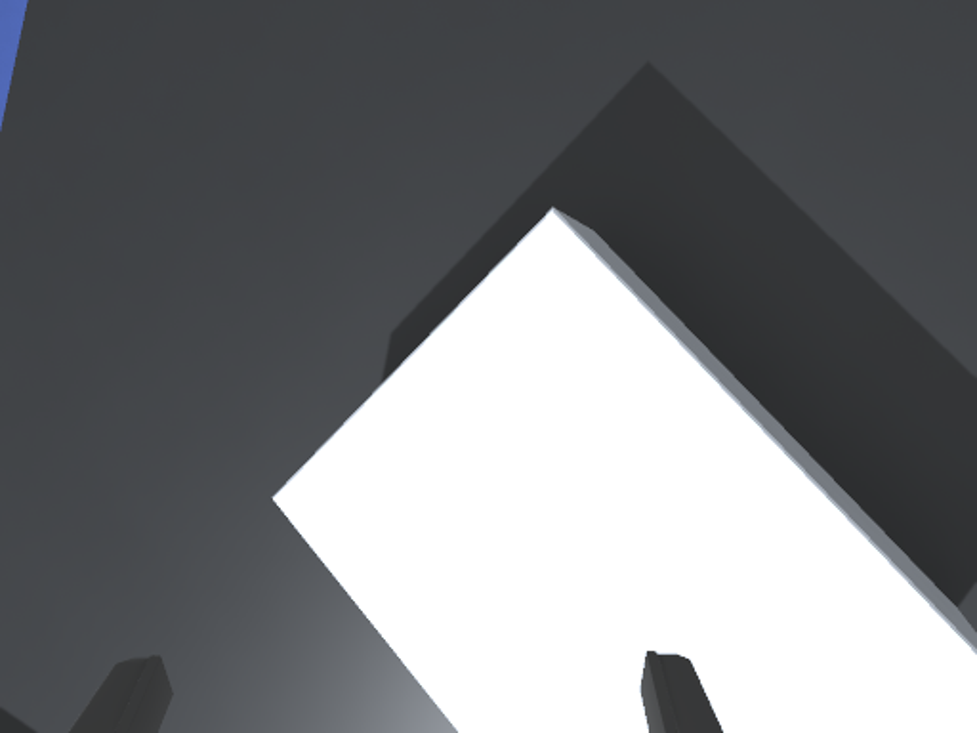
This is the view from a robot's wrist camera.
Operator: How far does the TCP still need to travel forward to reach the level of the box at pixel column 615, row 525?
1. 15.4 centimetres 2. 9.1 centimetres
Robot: 2
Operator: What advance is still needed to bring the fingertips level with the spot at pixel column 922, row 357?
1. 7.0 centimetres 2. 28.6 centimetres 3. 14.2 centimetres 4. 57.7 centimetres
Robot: 3
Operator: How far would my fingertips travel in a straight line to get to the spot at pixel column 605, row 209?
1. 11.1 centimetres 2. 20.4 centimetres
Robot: 2
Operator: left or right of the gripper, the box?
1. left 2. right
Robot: 2
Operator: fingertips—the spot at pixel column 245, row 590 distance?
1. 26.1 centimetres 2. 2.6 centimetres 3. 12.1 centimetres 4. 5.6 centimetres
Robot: 1
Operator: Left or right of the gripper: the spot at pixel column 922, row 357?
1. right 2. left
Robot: 1
